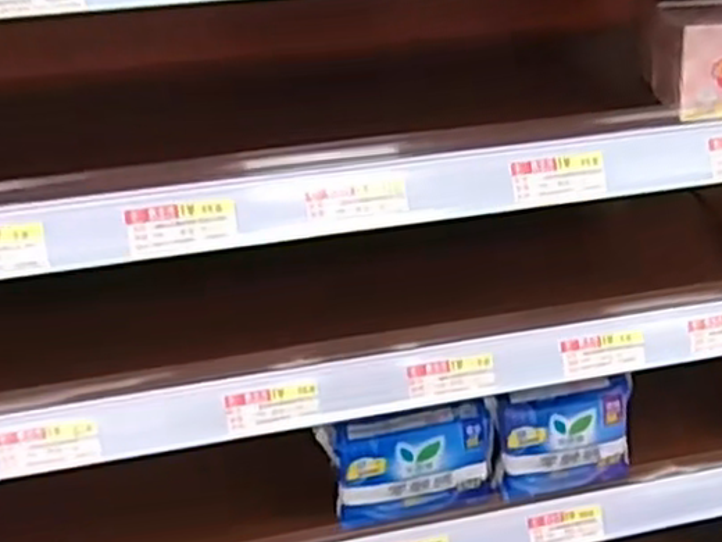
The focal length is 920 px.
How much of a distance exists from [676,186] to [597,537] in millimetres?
327

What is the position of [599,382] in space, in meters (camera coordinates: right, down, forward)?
(0.197, 0.093, 0.739)

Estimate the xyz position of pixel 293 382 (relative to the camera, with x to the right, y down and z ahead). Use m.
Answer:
(-0.045, 0.079, 0.671)

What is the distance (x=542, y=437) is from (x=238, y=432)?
0.237m

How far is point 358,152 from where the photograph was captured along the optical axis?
89.2 cm

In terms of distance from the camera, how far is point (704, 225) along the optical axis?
2.750 feet

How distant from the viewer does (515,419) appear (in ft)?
2.380

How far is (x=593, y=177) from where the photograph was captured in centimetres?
60.2

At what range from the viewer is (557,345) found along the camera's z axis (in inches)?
26.65

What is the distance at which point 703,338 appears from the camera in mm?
679

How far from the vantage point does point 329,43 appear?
84.7 centimetres

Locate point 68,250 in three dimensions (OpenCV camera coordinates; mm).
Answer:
(-171, -12, 592)

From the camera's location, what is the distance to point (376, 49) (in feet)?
2.759

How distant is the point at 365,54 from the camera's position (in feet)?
2.776
